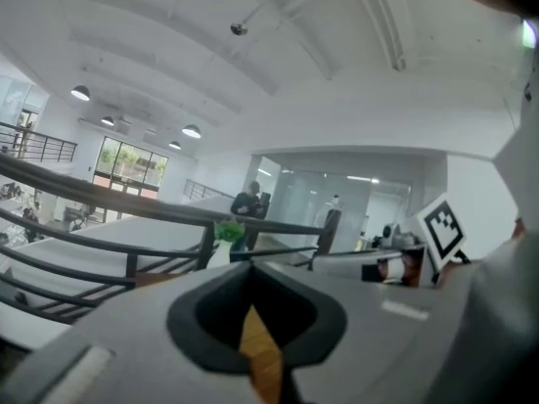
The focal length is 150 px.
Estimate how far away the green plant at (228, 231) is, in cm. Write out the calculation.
Real size ≈ 13.2 cm
Edges: (214, 231), (245, 231)
Size in pixels = 245 - 214 = 31 px
Distance = focal length * real size / size in pixels = 150 * 13.2 / 31 = 63.9 cm
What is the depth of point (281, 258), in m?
3.323
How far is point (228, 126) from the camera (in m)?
4.941
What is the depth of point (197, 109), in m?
4.836
